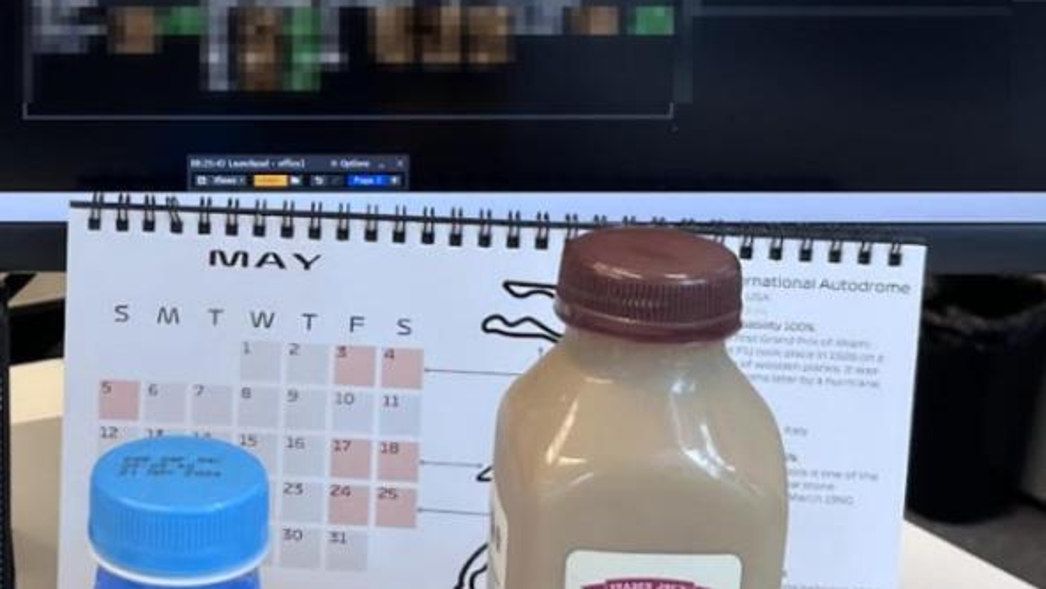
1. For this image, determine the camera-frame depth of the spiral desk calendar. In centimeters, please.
84.0
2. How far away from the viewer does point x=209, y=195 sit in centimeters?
87.4
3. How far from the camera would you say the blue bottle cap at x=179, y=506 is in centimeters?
67.6
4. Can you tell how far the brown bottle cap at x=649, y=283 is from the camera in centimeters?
65.4
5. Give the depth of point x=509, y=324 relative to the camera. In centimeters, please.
83.5
